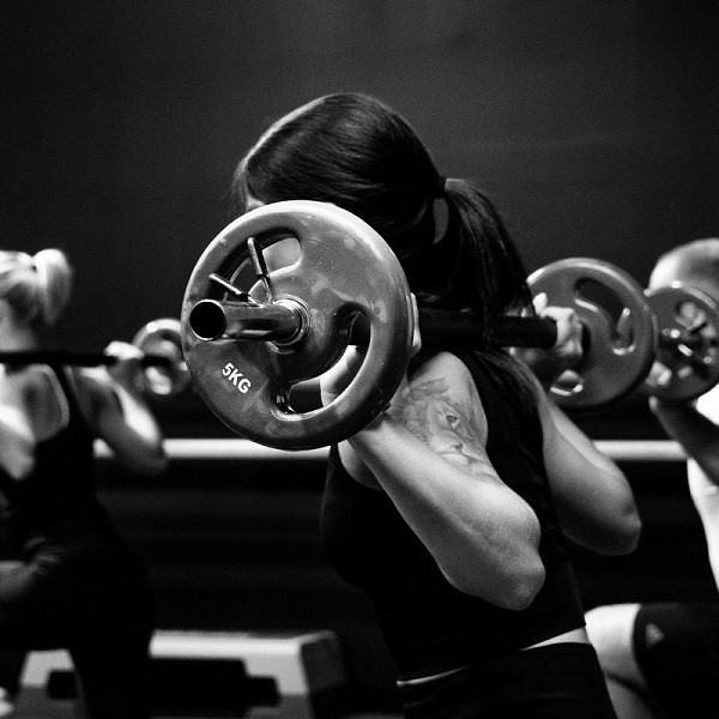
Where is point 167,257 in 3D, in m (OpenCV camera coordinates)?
(-0.78, -0.41, 4.64)

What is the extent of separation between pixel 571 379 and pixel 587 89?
2116 millimetres

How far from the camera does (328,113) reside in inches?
56.7

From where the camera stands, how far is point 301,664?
3818 mm

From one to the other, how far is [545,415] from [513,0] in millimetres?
2903

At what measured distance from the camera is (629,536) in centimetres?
174

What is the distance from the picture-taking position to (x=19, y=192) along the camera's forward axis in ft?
16.0

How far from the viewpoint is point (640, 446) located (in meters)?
3.61

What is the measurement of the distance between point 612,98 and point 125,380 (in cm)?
194

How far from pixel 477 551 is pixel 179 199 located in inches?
142

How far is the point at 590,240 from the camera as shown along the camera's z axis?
159 inches

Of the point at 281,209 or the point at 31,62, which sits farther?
the point at 31,62

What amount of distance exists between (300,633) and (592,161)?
2.06 metres

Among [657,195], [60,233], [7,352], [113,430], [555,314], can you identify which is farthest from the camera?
[60,233]

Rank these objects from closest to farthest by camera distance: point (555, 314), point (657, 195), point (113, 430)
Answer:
point (555, 314), point (113, 430), point (657, 195)

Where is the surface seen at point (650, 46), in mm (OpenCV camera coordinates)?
(1006, -1085, 3986)

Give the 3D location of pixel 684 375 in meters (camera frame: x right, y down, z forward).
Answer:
(0.71, 0.04, 2.52)

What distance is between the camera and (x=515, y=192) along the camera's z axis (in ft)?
13.7

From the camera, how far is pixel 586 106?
13.4ft

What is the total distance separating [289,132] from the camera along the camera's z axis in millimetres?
1448

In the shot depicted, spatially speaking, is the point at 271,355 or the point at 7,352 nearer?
the point at 271,355

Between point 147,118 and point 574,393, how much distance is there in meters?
2.99

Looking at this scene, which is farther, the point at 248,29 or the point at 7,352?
the point at 248,29
